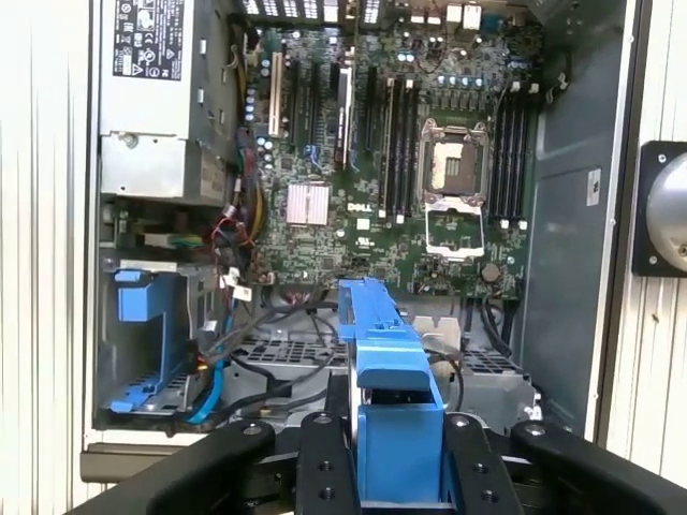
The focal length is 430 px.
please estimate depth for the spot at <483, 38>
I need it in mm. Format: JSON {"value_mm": 468}
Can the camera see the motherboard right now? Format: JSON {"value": true}
